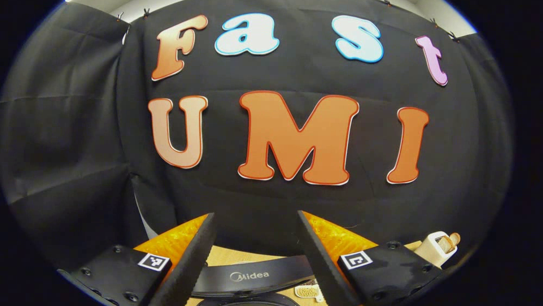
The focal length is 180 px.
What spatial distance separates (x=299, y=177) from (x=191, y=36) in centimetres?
75.1

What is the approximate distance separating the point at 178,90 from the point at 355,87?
2.073 ft

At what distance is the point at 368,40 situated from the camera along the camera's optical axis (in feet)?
1.425

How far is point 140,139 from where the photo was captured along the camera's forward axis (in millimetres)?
667

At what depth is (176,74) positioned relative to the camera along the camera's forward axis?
1.783 ft

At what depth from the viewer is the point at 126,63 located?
0.561 m

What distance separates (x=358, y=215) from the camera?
55.6 cm

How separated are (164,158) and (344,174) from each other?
27.80 inches

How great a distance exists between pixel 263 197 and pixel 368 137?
42.1 centimetres

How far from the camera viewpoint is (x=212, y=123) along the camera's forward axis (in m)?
0.557

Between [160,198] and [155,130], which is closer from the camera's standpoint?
[155,130]

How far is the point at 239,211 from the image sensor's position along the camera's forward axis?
0.619 m

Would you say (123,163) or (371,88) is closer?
(371,88)

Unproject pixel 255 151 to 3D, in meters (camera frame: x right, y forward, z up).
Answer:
(-0.050, 0.554, 0.004)

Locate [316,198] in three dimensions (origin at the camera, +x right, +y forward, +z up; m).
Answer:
(0.156, 0.563, -0.177)

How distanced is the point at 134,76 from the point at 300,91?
0.798m

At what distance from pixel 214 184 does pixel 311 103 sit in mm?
469

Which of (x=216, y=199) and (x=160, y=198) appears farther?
(x=160, y=198)

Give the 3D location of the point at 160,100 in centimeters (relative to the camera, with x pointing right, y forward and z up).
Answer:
(-45.2, 57.7, 24.0)

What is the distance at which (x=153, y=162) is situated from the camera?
27.95 inches

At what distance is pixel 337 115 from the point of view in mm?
502
